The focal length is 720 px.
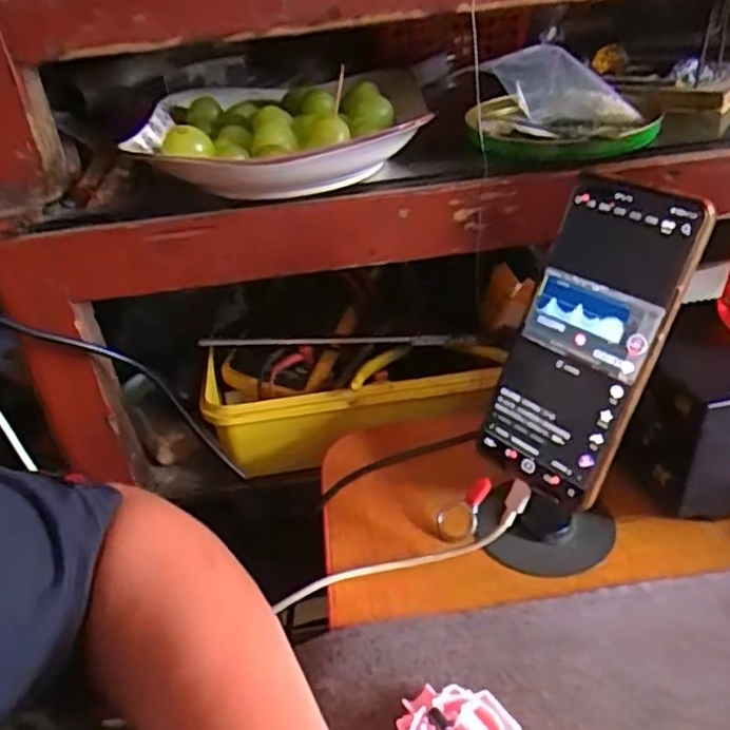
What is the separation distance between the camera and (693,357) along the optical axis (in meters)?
0.419

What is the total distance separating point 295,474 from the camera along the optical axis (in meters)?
0.588

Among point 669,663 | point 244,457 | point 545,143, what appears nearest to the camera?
point 669,663

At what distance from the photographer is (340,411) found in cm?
55.7

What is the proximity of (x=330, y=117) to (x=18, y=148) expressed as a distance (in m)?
0.191

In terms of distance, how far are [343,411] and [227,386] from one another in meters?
0.123

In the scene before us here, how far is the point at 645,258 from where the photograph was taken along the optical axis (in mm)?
353

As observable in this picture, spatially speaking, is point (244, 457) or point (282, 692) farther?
point (244, 457)

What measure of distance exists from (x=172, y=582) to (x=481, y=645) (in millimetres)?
160

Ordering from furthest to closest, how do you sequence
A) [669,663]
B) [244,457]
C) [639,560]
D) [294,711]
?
[244,457]
[639,560]
[669,663]
[294,711]

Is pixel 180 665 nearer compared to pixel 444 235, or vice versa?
pixel 180 665

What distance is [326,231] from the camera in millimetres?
456

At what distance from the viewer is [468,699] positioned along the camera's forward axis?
0.324m

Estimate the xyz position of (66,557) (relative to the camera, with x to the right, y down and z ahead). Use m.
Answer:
(-0.123, 0.080, 0.296)

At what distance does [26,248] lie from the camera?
1.470ft

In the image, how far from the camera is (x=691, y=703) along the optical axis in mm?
332

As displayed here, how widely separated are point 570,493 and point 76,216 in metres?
0.334

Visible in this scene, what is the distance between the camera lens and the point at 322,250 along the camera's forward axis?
1.512 feet

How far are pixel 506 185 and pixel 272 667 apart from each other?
32.1 centimetres

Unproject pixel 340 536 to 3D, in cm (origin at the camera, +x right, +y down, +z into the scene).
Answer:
(-1.5, 10.7, 44.7)

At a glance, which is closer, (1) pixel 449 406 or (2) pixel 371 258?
(2) pixel 371 258

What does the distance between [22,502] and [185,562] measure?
0.240 ft

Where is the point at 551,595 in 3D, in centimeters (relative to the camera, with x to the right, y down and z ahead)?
(10.2, 12.6, 39.1)
